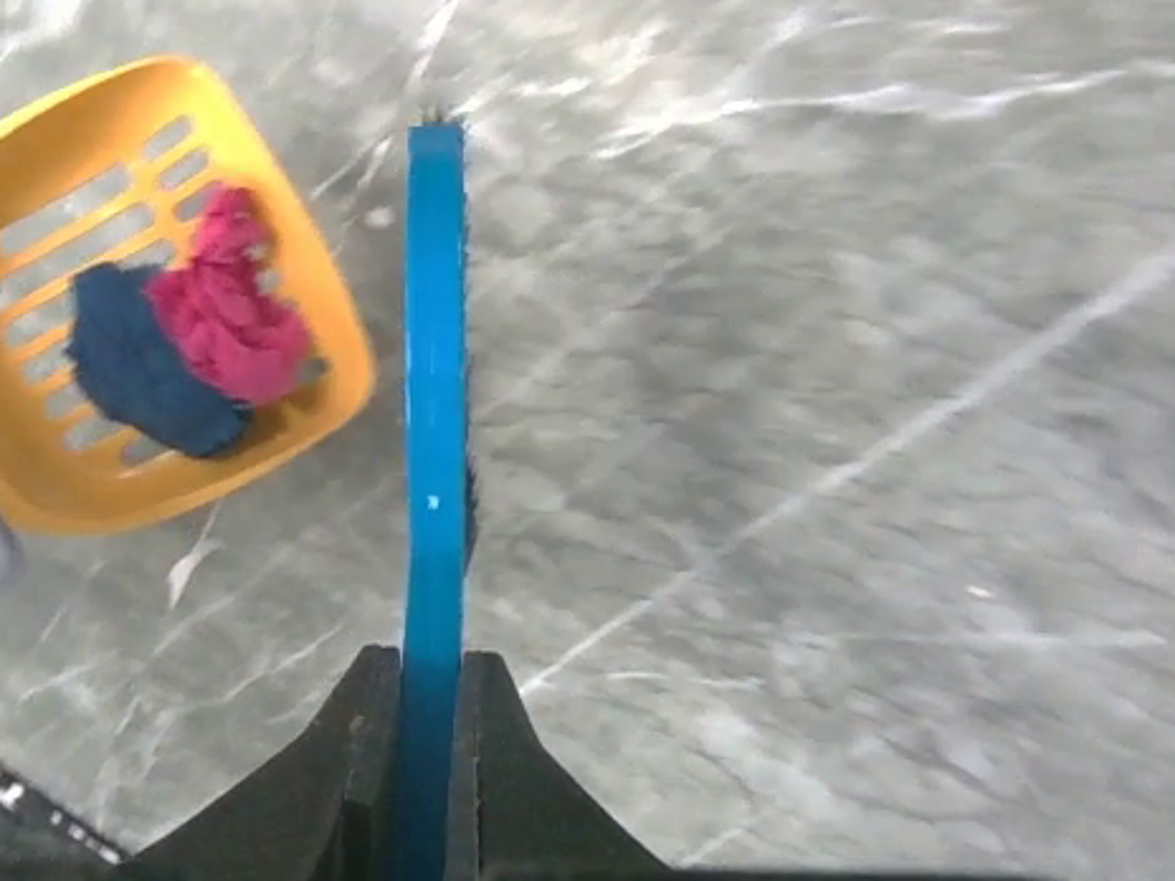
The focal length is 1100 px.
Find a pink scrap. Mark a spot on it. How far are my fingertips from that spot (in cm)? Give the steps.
Where the fingertips would meet: at (435, 670), depth ~ 14.9 cm
Pink scrap: at (239, 332), depth ~ 27.4 cm
Ahead = object depth - fingertip depth = 27.4 - 14.9 = 12.5 cm
Right of the fingertips ~ -5.4 cm
Down from the fingertips ~ -6.8 cm
Total distance = sqrt(ahead**2 + right**2 + down**2) = sqrt(12.5**2 + (-5.4)**2 + (-6.8)**2) = 15.2 cm
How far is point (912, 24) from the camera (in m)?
0.275
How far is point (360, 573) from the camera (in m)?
0.358
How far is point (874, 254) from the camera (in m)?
0.291
